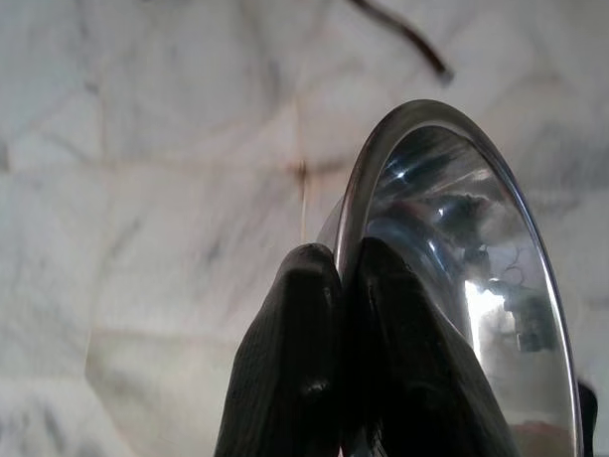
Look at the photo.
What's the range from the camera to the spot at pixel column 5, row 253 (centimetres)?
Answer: Looks like 81.9 cm.
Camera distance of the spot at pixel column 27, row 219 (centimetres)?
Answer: It's 83.0 cm away.
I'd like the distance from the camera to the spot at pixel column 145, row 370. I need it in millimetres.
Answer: Close to 720 mm.
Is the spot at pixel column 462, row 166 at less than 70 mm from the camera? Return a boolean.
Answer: false
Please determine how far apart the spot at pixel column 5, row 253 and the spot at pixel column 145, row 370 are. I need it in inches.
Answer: About 15.4 in, straight-line.
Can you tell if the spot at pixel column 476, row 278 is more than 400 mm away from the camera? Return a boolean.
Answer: false
